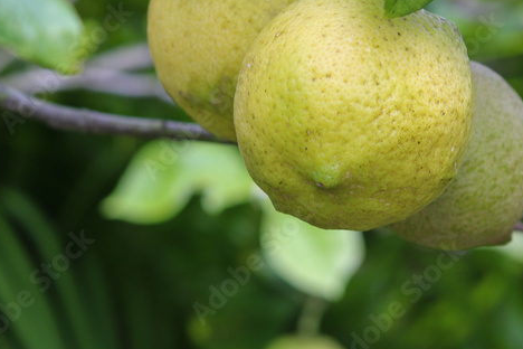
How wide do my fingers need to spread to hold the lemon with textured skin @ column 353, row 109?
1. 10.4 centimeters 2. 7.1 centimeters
2. 7.1 centimeters
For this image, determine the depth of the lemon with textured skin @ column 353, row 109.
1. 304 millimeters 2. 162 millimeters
1. 304 millimeters
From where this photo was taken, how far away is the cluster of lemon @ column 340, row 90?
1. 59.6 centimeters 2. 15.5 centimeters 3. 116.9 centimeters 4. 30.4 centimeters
4. 30.4 centimeters
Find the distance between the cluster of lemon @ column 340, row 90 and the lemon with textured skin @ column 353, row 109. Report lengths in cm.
0.7 centimeters.
